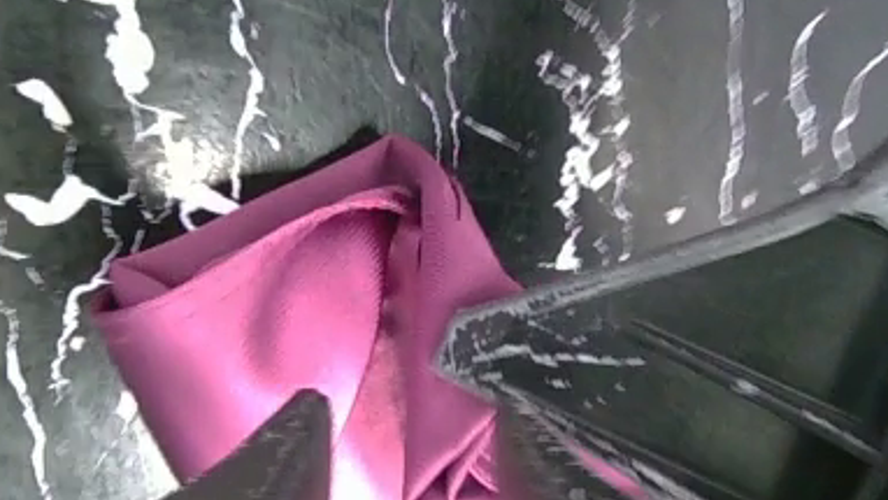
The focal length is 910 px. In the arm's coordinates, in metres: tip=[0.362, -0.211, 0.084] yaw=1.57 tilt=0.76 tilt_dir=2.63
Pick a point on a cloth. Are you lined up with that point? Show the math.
Cloth: pixel (328, 284)
Where the gripper would land if lowered vertically: (318, 340)
Offset right in the image ≈ 0.004 m
Offset up in the image ≈ 0.011 m
Image right, in the arm's axes = (cos(yaw), sin(yaw)) = (cos(1.57), sin(1.57)) = (0.001, 1.000)
Image up, in the arm's axes = (-sin(yaw), cos(yaw)) = (-1.000, 0.001)
Move = offset right · image right + offset up · image up = 0.004 · (0.001, 1.000) + 0.011 · (-1.000, 0.001) = (-0.011, 0.004) m
Target = tip + move = (0.362, -0.211) + (-0.011, 0.004) = (0.351, -0.207) m
Length of the move = √((-0.011)² + 0.004²) = 0.012 m
Lined up (within 0.02 m)? 0.012 < 0.02, so yes
